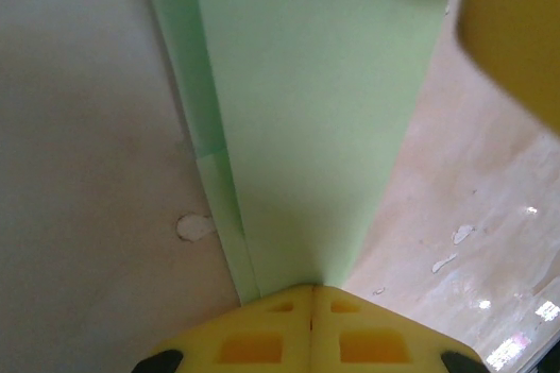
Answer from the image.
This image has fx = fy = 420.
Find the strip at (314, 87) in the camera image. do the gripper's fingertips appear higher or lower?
lower

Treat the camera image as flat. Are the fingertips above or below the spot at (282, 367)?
above

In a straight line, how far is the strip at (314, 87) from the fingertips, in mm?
53mm

